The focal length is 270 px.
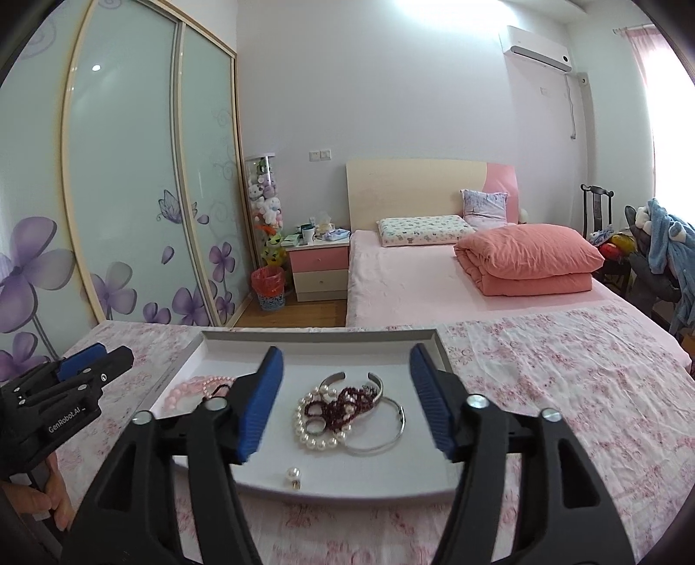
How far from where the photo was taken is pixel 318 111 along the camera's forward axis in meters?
1.854

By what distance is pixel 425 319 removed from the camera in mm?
965

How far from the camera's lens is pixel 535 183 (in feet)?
6.421

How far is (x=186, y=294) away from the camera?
1.349 m

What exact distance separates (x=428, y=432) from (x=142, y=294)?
4.261 ft

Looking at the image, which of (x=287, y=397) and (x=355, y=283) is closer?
(x=287, y=397)

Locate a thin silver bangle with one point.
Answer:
[386, 434]

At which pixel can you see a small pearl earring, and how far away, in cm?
(292, 474), 17.4 cm

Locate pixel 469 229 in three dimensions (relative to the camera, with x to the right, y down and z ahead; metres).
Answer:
(0.840, -0.360, 1.678)

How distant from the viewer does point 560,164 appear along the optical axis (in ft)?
6.061

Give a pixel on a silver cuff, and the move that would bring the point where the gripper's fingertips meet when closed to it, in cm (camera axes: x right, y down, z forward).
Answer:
(374, 379), offset (2.9, 6.9, 14.9)

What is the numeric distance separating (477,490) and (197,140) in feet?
6.275

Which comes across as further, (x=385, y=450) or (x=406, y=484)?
(x=385, y=450)

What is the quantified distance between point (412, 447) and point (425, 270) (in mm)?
1221

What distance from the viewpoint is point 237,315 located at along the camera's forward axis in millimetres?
1913

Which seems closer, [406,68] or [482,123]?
[406,68]

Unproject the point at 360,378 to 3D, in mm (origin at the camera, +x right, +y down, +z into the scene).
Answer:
(16, 110, 293)

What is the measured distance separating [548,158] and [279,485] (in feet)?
9.676

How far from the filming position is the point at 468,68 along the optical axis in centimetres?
160.1

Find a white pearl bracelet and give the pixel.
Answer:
(310, 444)

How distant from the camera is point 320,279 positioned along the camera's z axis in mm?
2017
